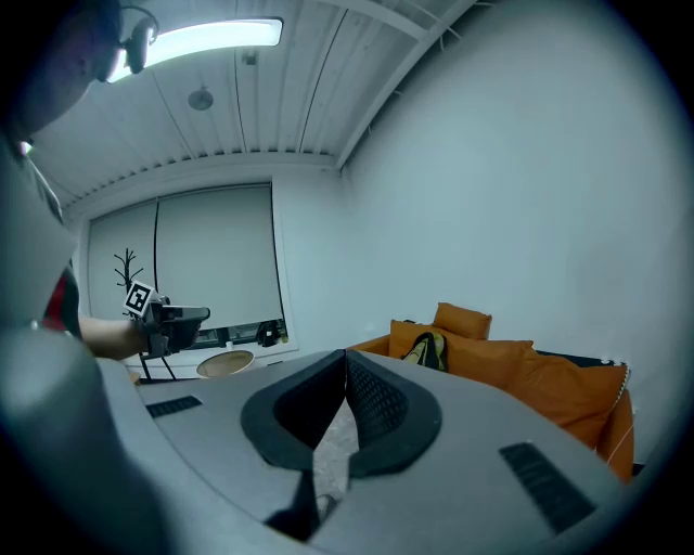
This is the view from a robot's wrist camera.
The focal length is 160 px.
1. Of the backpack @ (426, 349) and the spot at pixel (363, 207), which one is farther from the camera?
the spot at pixel (363, 207)
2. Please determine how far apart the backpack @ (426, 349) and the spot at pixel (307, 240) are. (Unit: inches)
approx 67.8 inches
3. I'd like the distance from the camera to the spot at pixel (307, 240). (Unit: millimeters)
It's 1968 millimeters away.
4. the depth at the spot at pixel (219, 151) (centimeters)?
That's 139.6 centimeters.
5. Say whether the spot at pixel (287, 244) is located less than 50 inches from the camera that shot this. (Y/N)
N
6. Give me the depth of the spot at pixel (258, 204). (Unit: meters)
1.920 meters, roughly.
